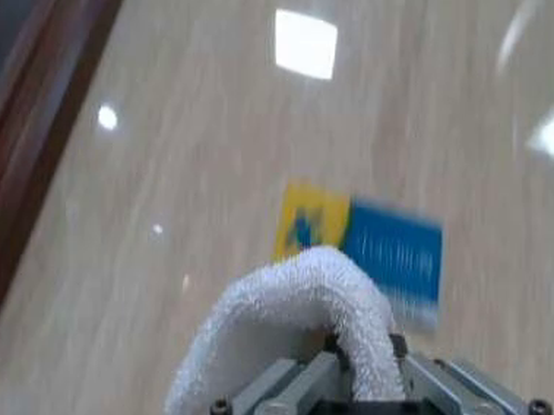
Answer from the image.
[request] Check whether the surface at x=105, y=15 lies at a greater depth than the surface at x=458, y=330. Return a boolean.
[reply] true
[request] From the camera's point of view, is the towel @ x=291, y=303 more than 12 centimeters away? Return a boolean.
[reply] true
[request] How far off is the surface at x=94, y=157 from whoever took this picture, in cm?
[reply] 35.1 centimeters
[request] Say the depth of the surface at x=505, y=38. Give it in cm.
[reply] 38.0 centimeters
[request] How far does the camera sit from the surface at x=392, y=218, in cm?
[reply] 33.3 centimeters
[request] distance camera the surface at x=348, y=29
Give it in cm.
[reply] 38.1 centimeters
